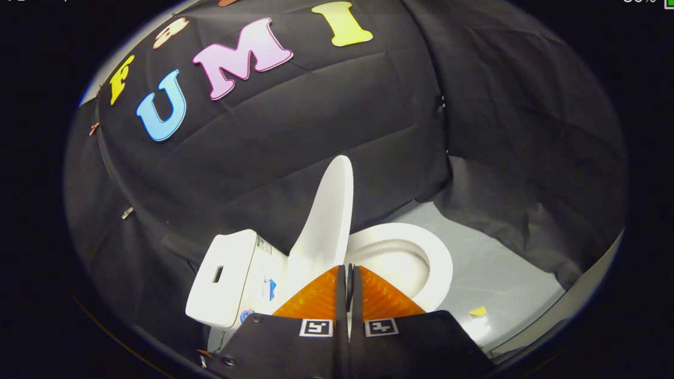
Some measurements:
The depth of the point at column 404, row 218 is 46.9 inches.
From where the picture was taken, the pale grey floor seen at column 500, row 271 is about 21.8 inches away.
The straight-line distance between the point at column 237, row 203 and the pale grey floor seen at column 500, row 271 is 52.7 inches.
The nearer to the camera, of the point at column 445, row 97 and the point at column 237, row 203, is the point at column 445, row 97.
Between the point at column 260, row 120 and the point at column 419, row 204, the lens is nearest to the point at column 260, row 120.
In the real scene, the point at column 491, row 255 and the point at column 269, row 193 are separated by 45.4 inches, point to point.
